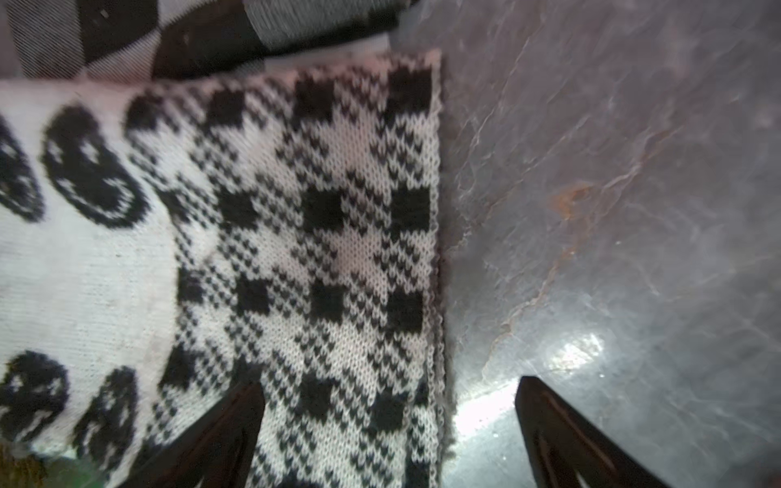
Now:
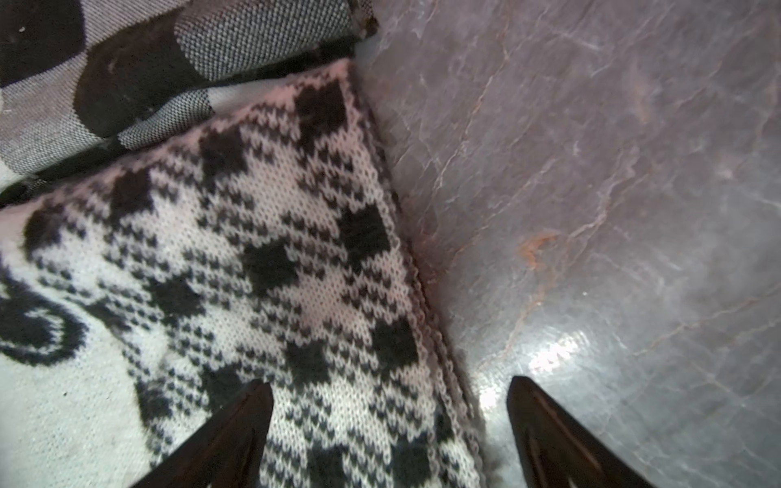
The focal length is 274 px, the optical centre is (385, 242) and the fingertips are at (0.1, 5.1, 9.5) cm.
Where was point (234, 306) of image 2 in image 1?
[283, 233]
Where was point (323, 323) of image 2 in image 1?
[350, 273]
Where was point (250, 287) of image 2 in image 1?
[301, 221]
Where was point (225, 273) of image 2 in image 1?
[284, 203]
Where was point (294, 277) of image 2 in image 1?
[340, 226]
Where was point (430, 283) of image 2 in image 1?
[466, 235]
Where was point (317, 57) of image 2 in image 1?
[366, 26]
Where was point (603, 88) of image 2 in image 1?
[640, 44]
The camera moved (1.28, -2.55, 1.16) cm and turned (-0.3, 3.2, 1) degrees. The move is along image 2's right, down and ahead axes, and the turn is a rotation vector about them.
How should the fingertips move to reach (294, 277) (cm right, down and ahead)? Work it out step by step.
In image 1: (340, 226)
Lens distortion: small
Without the rotation = (340, 226) rotated by (0.3, -3.2, -1) degrees = (324, 225)
Parallax in y = 225 - 277 = -52 px
Pixels from centre = 225 - 242 = -17 px
Depth = (focal length × move down - pixels from centre × move ahead) / parallax = (274 × (-2.55) - (-17) × 1.16) / (-52) = (-698.7 - (-19.72)) / (-52) = -678.98 / (-52) = 13.1 cm
Right of the camera = (x - centre x) × depth / focal length = (294 - 385) × 13.1 / 274 = -4.4 cm
Down from the camera = (y - centre y) × depth / focal length = (277 - 242) × 13.1 / 274 = 1.7 cm
Offset = (right, down, depth) - fingertips = (-4.4, 1.7, 13.1) - (0.1, 5.1, 9.5) = (-4.5, -3.4, 3.6) cm
Between the fingers? no
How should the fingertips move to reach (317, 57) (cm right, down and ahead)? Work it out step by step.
In image 1: (366, 26)
Lens distortion: small
Without the rotation = (366, 26) rotated by (0.3, -3.2, -1) degrees = (347, 23)
Parallax in y = 23 - 57 = -34 px
Pixels from centre = 23 - 242 = -219 px
Depth = (focal length × move down - pixels from centre × move ahead) / parallax = (274 × (-2.55) - (-219) × 1.16) / (-34) = (-698.7 - (-254.04)) / (-34) = -444.66 / (-34) = 13.1 cm
Right of the camera ≈ -3.3 cm
Down from the camera ≈ -8.2 cm
Offset = (right, down, depth) - fingertips = (-3.3, -8.2, 13.1) - (0.1, 5.1, 9.5) = (-3.4, -13.3, 3.6) cm
Between the fingers? no
